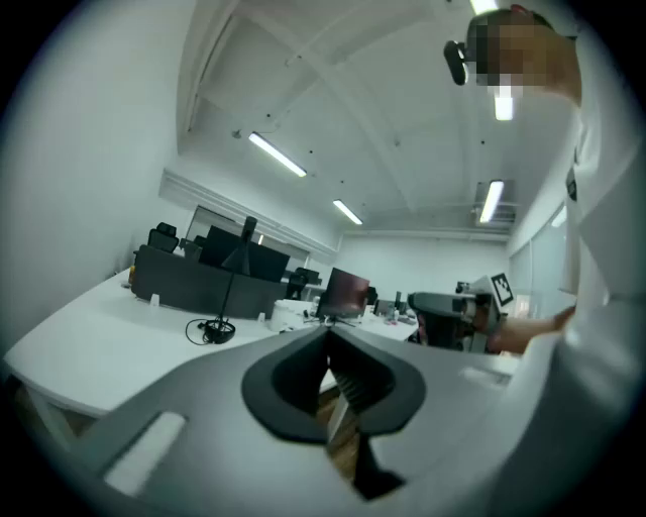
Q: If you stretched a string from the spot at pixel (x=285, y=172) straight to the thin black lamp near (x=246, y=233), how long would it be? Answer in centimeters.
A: My estimate is 378.8 centimeters.
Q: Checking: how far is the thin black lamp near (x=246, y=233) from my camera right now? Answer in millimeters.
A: It's 560 millimeters away.
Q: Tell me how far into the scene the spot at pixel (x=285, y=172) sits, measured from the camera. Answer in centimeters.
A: 364.4 centimeters, roughly.
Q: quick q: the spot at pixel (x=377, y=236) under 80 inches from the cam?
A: No.
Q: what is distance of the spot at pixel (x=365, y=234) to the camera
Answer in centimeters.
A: I'd estimate 492.7 centimeters.
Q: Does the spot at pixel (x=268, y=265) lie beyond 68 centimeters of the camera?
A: Yes.
